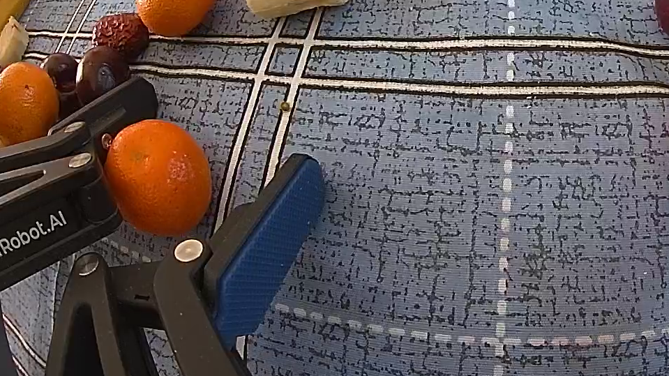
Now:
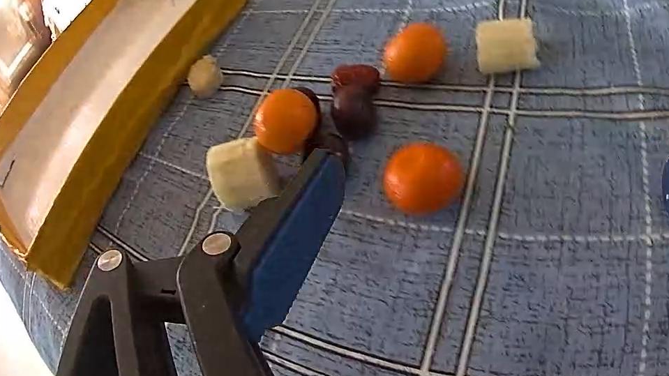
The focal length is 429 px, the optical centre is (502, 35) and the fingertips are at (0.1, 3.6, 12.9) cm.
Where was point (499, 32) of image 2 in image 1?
out of view
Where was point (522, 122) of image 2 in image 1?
[306, 99]
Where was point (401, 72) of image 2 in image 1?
[154, 17]
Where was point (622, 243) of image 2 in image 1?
[451, 348]
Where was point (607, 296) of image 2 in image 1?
out of view
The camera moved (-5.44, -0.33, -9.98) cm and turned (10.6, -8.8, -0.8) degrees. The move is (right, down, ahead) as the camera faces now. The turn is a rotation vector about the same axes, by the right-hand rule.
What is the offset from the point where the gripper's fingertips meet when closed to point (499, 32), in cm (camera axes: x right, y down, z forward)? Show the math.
Match in image 1: out of view, so can't triangulate
Estimated depth ≈ 24.4 cm
Right of the camera = (x - centre x) * depth / focal length = (499 - 502) * 24.4 / 429 = -0.2 cm
Down from the camera = (y - centre y) * depth / focal length = (32 - 35) * 24.4 / 429 = -0.2 cm
From the fingertips = (right, down, depth) - fingertips = (-0.2, -0.2, 24.4) - (0.1, 3.6, 12.9) = (-0.3, -3.8, 11.5) cm
Would the fingertips close on that exact spot? no
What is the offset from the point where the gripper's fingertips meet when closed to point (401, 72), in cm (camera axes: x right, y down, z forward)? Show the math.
Match in image 1: (154, 17)
Lens distortion: too large to triangulate
Estimated depth ≈ 23.9 cm
Right of the camera ≈ -5.8 cm
Down from the camera ≈ 2.1 cm
From the fingertips = (right, down, depth) - fingertips = (-5.8, 2.1, 23.9) - (0.1, 3.6, 12.9) = (-5.9, -1.5, 11.0) cm
Would the fingertips close on that exact spot? no
